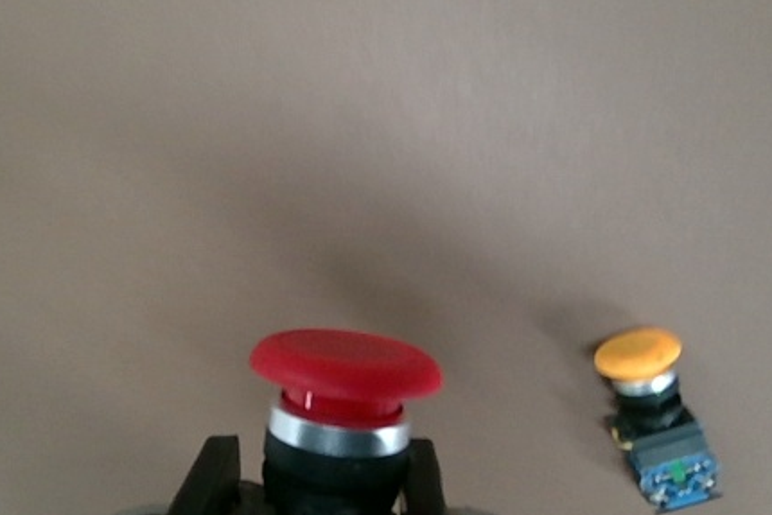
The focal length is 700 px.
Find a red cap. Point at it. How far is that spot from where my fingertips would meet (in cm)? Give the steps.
Where the fingertips would meet: at (323, 481), depth ≈ 16.4 cm
Red cap: at (343, 366), depth ≈ 14.4 cm
Forward = object depth - fingertip depth = 14.4 - 16.4 = -2.0 cm
Right of the fingertips ≈ 0.6 cm
Down from the fingertips ≈ -3.1 cm
Total distance = √(forward² + right² + down²) = √((-2.0)² + 0.6² + (-3.1)²) = 3.7 cm
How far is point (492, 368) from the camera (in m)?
0.350
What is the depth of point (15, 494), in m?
0.381
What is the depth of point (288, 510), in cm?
13.9
